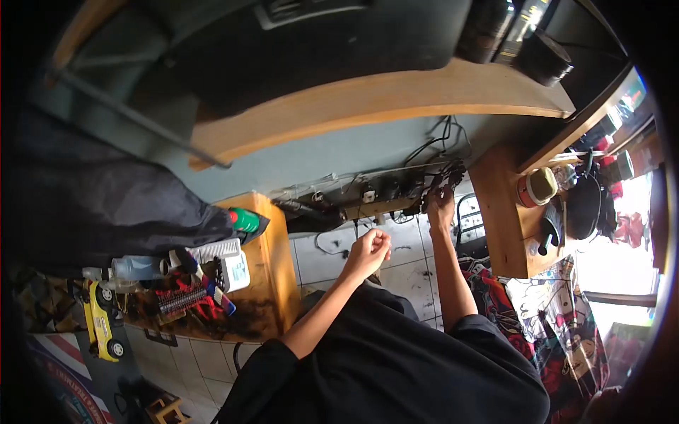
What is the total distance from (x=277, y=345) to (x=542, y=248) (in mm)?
607

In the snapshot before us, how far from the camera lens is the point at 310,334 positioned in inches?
13.28

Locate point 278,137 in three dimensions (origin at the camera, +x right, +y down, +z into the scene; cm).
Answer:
(-3.6, -5.1, 13.0)

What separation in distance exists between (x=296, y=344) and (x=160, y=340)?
2158 mm

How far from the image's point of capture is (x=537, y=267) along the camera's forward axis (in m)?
0.36

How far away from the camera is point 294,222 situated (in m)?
0.73

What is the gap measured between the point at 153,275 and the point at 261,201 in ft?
1.18

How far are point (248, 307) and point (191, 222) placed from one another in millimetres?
264

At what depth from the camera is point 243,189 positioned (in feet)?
1.54

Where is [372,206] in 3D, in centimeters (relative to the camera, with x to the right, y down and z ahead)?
(12.6, -3.6, 73.1)

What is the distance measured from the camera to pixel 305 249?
1362 mm

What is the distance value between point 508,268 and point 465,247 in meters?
0.70

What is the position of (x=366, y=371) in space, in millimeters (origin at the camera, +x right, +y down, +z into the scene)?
(41, 199, 227)

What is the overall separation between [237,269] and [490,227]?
26.14 inches

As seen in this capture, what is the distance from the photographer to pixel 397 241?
129.3 cm

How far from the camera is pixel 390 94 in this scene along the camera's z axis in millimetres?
123

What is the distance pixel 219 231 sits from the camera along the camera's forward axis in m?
0.34

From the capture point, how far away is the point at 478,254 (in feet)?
3.31
